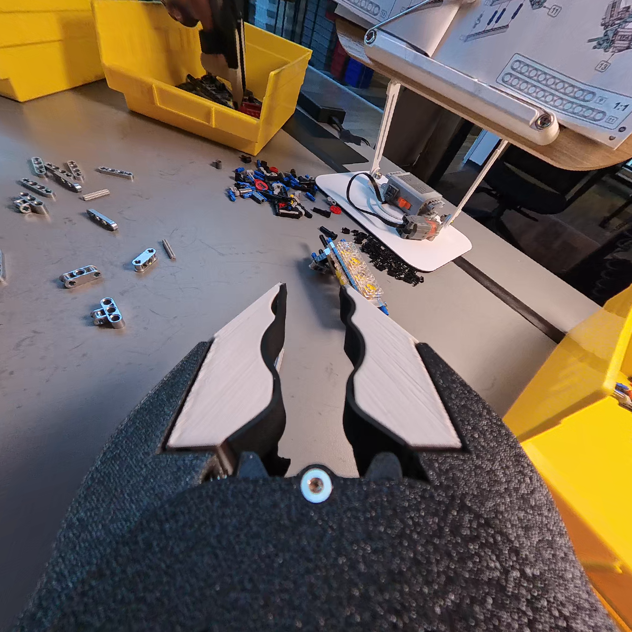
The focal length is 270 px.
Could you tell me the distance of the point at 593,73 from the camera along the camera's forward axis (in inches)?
8.22

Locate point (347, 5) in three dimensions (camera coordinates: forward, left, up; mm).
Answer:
(269, -32, 316)

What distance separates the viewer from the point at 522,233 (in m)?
2.342

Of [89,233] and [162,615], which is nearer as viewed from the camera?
[162,615]

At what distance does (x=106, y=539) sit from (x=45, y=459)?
0.135 m

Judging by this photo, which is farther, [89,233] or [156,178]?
[156,178]

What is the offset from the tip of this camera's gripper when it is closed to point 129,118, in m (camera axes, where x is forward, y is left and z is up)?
(0.212, 0.257, 0.257)

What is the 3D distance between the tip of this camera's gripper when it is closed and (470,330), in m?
0.215

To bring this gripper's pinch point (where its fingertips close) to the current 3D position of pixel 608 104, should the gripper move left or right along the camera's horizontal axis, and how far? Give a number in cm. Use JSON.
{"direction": "right", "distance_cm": 22.7}

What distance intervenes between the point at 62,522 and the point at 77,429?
0.042 meters

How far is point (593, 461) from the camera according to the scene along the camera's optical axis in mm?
219

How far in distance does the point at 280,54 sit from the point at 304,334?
23.13 inches

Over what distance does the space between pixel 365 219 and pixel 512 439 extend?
1.119ft

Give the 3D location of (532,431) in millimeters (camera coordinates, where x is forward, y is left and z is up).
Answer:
(144, -118, -63)

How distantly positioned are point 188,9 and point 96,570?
1.818 feet

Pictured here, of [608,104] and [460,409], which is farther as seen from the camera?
[608,104]

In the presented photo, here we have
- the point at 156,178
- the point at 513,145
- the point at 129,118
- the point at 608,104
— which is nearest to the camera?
the point at 608,104

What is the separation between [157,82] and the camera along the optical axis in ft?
1.100

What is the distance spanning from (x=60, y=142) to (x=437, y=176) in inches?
82.14

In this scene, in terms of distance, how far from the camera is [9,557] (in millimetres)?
112

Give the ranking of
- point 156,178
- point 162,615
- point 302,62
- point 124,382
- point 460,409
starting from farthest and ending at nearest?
1. point 302,62
2. point 156,178
3. point 124,382
4. point 460,409
5. point 162,615

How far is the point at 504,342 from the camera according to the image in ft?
0.949

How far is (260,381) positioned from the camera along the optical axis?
0.260 ft

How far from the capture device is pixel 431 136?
7.186 ft

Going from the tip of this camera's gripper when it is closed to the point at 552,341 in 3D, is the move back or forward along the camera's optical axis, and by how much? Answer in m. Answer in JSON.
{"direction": "forward", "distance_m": 0.162}

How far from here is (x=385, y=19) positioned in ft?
0.858

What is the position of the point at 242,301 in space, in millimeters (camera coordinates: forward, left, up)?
(228, 64, 12)
